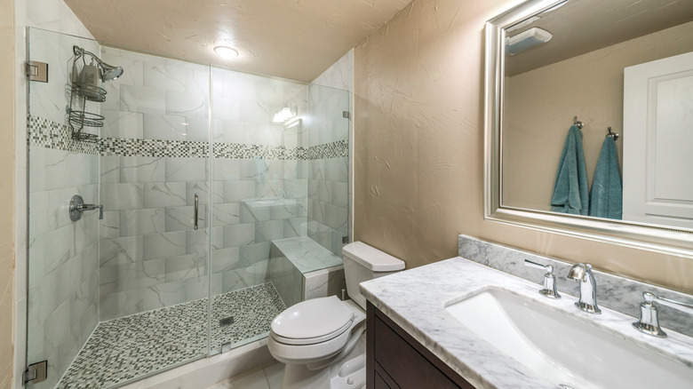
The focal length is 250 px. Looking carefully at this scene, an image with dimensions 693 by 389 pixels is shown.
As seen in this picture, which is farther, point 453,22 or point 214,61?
point 214,61

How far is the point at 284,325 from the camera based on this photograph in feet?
4.29

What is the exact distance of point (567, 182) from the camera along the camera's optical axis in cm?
82

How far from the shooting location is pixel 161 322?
1.95 meters

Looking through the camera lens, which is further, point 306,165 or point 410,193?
point 306,165

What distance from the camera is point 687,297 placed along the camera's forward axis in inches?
23.0

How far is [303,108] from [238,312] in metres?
1.80

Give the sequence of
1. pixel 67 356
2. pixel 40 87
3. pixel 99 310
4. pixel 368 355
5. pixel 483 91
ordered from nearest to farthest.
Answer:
pixel 368 355 < pixel 483 91 < pixel 40 87 < pixel 67 356 < pixel 99 310

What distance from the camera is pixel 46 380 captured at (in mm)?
1259

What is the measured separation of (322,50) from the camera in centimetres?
193

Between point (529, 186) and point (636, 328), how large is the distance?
1.60 feet

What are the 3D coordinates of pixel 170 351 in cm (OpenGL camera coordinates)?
(-118, -105, -164)

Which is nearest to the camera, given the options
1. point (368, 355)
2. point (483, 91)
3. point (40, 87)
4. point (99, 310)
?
point (368, 355)

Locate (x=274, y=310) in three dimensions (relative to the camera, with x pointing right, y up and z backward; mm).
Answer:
(-592, -948, -2010)

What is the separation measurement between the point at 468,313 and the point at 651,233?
522 millimetres

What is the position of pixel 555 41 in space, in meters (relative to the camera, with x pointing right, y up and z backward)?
(0.72, 0.53, -0.85)

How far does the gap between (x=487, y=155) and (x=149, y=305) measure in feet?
8.80

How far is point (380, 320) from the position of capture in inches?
29.4

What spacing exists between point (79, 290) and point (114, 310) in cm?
41

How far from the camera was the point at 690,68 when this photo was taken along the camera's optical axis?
1.98 feet

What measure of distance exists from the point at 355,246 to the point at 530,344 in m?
1.13

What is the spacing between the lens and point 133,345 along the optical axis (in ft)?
5.60
